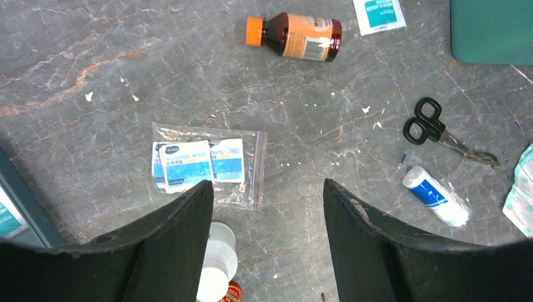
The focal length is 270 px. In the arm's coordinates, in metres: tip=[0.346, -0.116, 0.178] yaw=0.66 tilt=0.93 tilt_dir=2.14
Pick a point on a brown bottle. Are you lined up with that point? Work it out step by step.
Brown bottle: pixel (295, 36)
Going straight down, the gripper lands at: (250, 173)
Offset right in the picture ≈ 0.044 m
Offset up in the picture ≈ 0.141 m
Picture right, in the arm's axes = (cos(yaw), sin(yaw)) = (cos(0.66), sin(0.66)) = (0.790, 0.613)
Picture up, in the arm's axes = (-sin(yaw), cos(yaw)) = (-0.613, 0.790)
Move = offset right × picture right + offset up × picture up = 0.044 × (0.790, 0.613) + 0.141 × (-0.613, 0.790) = (-0.052, 0.138) m
Goal = tip + move = (0.346, -0.116) + (-0.052, 0.138) = (0.294, 0.022) m
Length of the move = √((-0.052)² + 0.138²) = 0.147 m
Lined up (within 0.02 m)? 0.147 ≥ 0.02, so no
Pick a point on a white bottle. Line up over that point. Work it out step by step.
White bottle: pixel (217, 257)
Going straight down, the gripper lands at: (250, 173)
Offset right in the picture ≈ -0.033 m
Offset up in the picture ≈ -0.068 m
Picture right, in the arm's axes = (cos(yaw), sin(yaw)) = (cos(0.66), sin(0.66)) = (0.790, 0.613)
Picture up, in the arm's axes = (-sin(yaw), cos(yaw)) = (-0.613, 0.790)
Move = offset right × picture right + offset up × picture up = -0.033 × (0.790, 0.613) + (-0.068) × (-0.613, 0.790) = (0.016, -0.074) m
Goal = tip + move = (0.346, -0.116) + (0.016, -0.074) = (0.362, -0.190) m
Length of the move = √(0.016² + (-0.074)²) = 0.076 m
Lined up already (within 0.02 m)? 0.076 ≥ 0.02, so no
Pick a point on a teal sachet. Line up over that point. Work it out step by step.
Teal sachet: pixel (378, 13)
Going straight down, the gripper lands at: (250, 173)
Offset right in the picture ≈ 0.156 m
Offset up in the picture ≈ 0.195 m
Picture right, in the arm's axes = (cos(yaw), sin(yaw)) = (cos(0.66), sin(0.66)) = (0.790, 0.613)
Picture up, in the arm's axes = (-sin(yaw), cos(yaw)) = (-0.613, 0.790)
Move = offset right × picture right + offset up × picture up = 0.156 × (0.790, 0.613) + 0.195 × (-0.613, 0.790) = (0.004, 0.250) m
Goal = tip + move = (0.346, -0.116) + (0.004, 0.250) = (0.350, 0.134) m
Length of the move = √(0.004² + 0.250²) = 0.250 m
Lined up already (within 0.02 m)? 0.250 ≥ 0.02, so no
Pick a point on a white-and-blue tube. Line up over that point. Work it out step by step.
White-and-blue tube: pixel (435, 195)
Going straight down, the gripper lands at: (250, 173)
Offset right in the picture ≈ 0.214 m
Offset up in the picture ≈ -0.027 m
Picture right, in the arm's axes = (cos(yaw), sin(yaw)) = (cos(0.66), sin(0.66)) = (0.790, 0.613)
Picture up, in the arm's axes = (-sin(yaw), cos(yaw)) = (-0.613, 0.790)
Move = offset right × picture right + offset up × picture up = 0.214 × (0.790, 0.613) + (-0.027) × (-0.613, 0.790) = (0.186, 0.110) m
Goal = tip + move = (0.346, -0.116) + (0.186, 0.110) = (0.532, -0.006) m
Length of the move = √(0.186² + 0.110²) = 0.216 m
Lined up already (within 0.02 m)? 0.216 ≥ 0.02, so no
